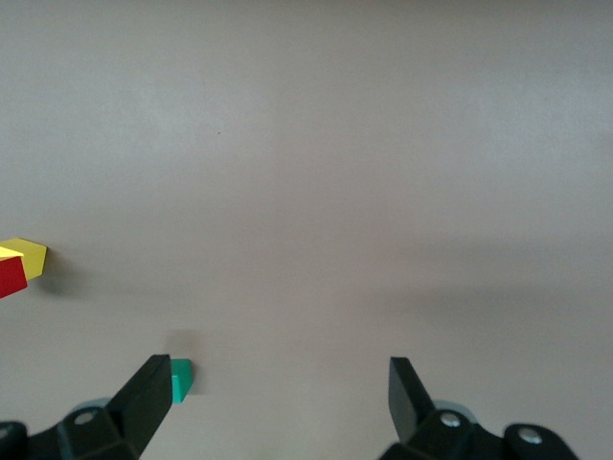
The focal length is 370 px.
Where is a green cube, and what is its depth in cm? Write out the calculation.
Location: (179, 366)
Edge pixels: (181, 359), (183, 400)
Apparent size = √((183 − 181)² + (400 − 359)²) = 41 px
True size ≈ 6.3 cm
Depth = focal length × true size ÷ apparent size = 370 × 6.3 ÷ 41 = 56.9 cm
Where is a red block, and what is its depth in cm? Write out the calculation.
Location: (13, 282)
Edge pixels: (13, 257), (13, 292)
Apparent size = 292 − 257 = 35 px
True size ≈ 5.1 cm
Depth = focal length × true size ÷ apparent size = 370 × 5.1 ÷ 35 = 53.9 cm
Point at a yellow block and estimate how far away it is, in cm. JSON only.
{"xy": [33, 253], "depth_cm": 56.1}
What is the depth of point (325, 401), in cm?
62.4
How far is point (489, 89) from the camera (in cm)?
52.4
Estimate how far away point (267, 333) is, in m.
0.603
